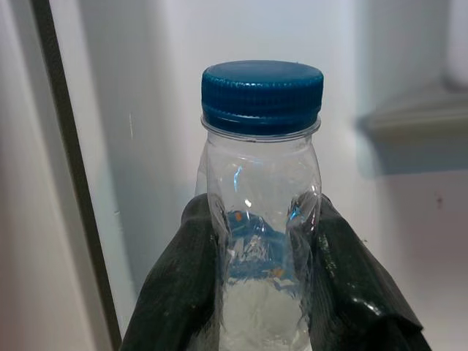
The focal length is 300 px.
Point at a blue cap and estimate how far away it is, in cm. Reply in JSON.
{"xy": [251, 98], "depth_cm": 6.2}
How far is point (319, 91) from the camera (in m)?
0.07
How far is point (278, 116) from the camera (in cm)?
6.4
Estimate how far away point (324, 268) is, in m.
0.07
